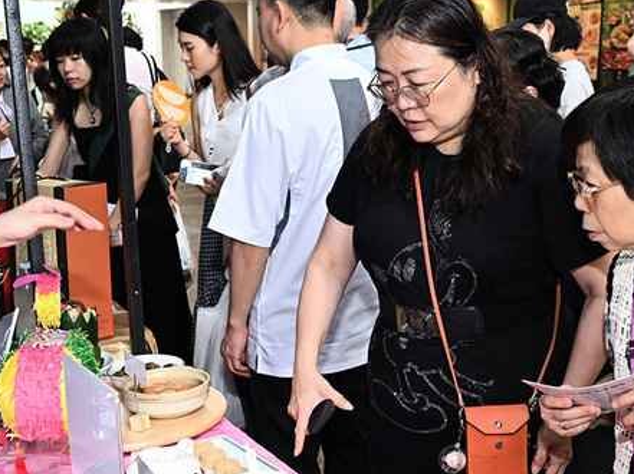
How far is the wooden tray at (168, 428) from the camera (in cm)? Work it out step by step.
Endpoints: (122, 439), (227, 405)
True size: about 21.8 cm
Size in pixels = sqrt((227 - 122)^2 + (439 - 405)^2) = 110 px
Focal length: about 930 px
Depth = focal length * true size / size in pixels = 930 * 21.8 / 110 = 184.3 cm
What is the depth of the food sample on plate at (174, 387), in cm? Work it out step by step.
Endpoints: (138, 389), (202, 383)
True size: about 13.4 cm
Size in pixels = sqrt((202 - 138)^2 + (389 - 383)^2) = 64 px
Depth = focal length * true size / size in pixels = 930 * 13.4 / 64 = 194.7 cm
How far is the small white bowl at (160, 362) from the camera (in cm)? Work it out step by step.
Endpoints: (128, 363), (184, 363)
True size: about 12.7 cm
Size in pixels = 184 - 128 = 56 px
Depth = focal length * true size / size in pixels = 930 * 12.7 / 56 = 210.9 cm
